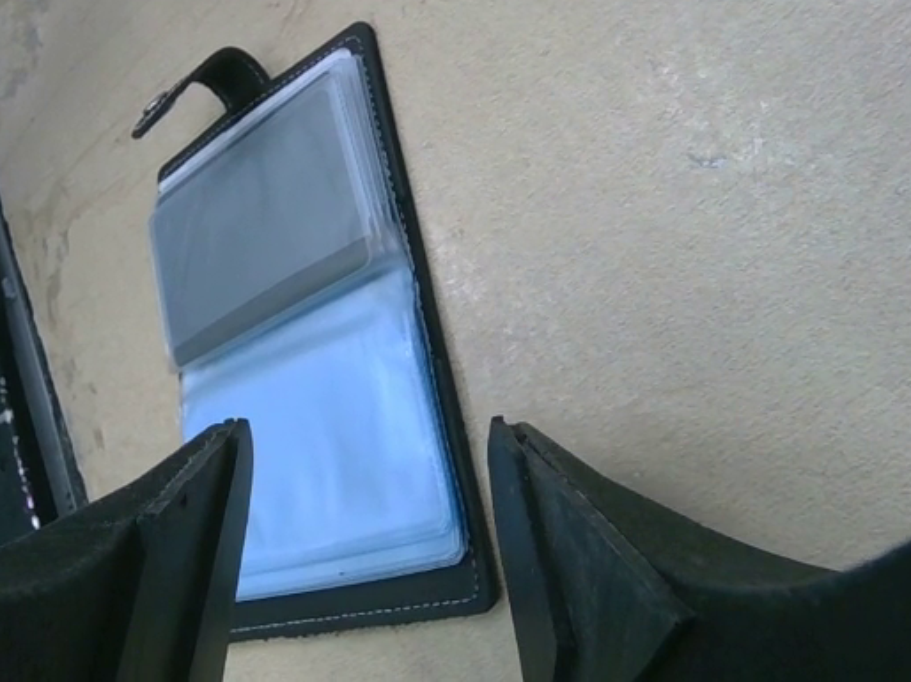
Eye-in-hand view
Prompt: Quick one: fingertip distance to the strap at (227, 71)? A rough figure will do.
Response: roughly 6 inches

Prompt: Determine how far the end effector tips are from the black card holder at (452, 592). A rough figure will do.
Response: roughly 2 inches

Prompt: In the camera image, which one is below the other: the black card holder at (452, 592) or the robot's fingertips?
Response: the black card holder at (452, 592)

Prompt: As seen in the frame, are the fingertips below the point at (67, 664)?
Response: no

